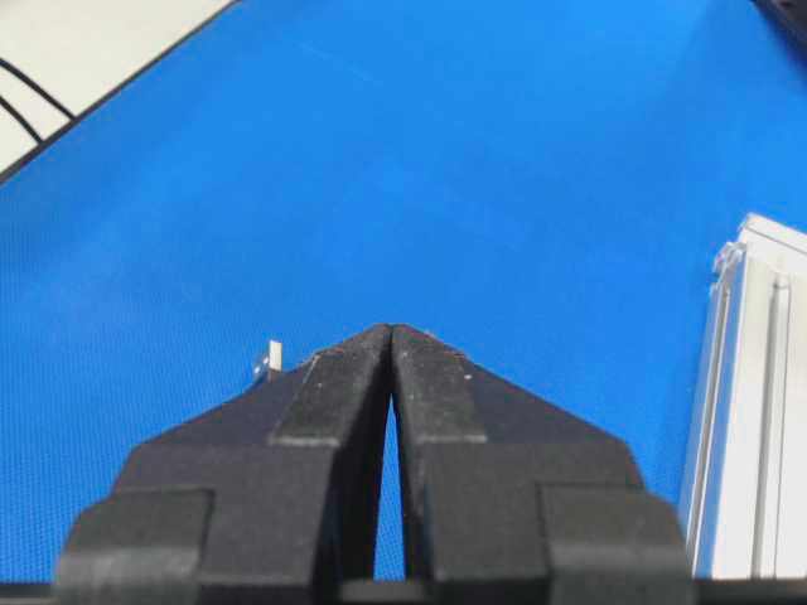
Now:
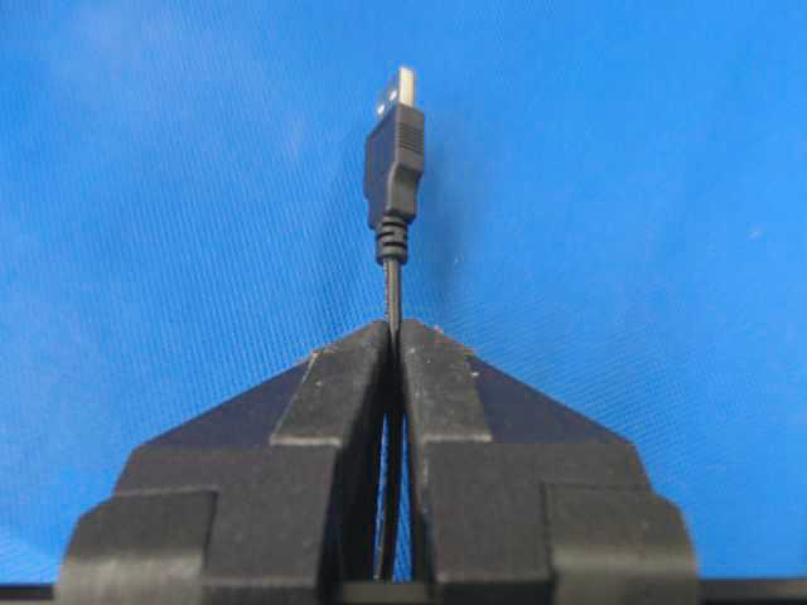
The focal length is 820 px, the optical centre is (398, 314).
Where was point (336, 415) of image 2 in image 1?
on the gripper
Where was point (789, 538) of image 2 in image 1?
out of view
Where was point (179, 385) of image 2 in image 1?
hidden
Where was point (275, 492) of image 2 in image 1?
on the gripper
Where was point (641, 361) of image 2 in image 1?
hidden
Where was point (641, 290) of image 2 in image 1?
hidden
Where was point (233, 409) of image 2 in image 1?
on the gripper
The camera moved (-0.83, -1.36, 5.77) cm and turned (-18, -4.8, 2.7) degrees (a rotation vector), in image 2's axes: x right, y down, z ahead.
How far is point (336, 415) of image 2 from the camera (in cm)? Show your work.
Same point in image 1: it moves with the camera, so can't triangulate
Estimated depth ≈ 9.6 cm
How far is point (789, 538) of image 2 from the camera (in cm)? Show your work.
Same point in image 1: out of view, so can't triangulate
Estimated depth ≈ 18.3 cm
